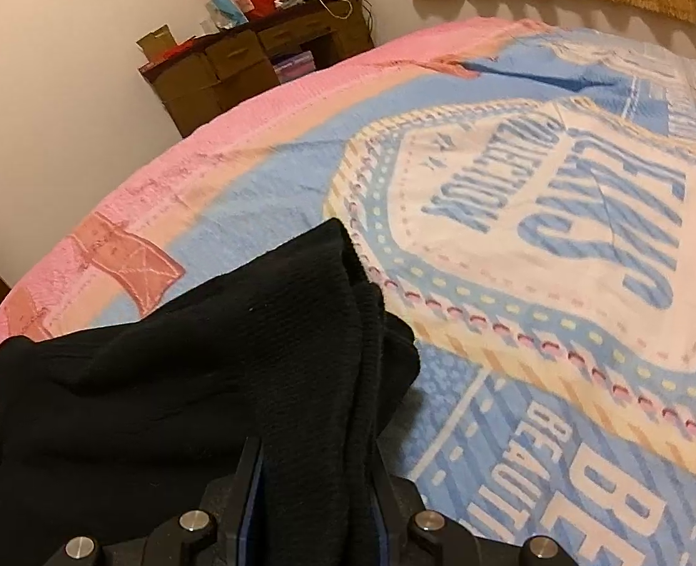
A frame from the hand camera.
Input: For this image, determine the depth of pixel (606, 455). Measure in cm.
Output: Somewhere near 10.8 cm.
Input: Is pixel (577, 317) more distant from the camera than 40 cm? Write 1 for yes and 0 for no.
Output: 0
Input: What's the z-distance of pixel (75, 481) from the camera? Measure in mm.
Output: Approximately 115 mm.
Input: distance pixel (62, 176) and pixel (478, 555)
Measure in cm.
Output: Straight line: 210.1 cm.
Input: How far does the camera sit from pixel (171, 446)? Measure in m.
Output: Roughly 0.111 m.
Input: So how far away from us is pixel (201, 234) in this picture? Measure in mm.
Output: Somewhere near 284 mm.
